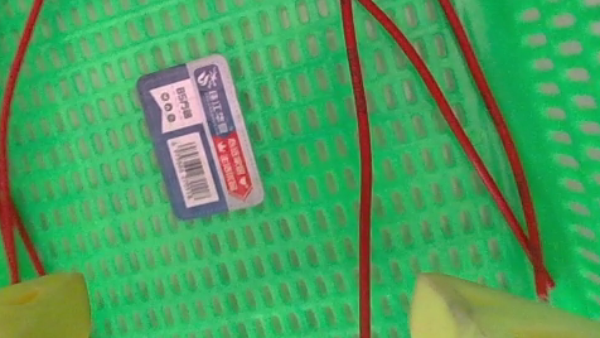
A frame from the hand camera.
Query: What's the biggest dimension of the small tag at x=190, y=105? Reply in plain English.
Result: A ruler laid along the small tag at x=190, y=105 would read about 0.054 metres.
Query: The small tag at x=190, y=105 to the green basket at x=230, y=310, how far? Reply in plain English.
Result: The segment joining the small tag at x=190, y=105 and the green basket at x=230, y=310 has a length of 0.078 metres.
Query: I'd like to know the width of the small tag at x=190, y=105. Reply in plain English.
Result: The breadth of the small tag at x=190, y=105 is about 0.034 metres.
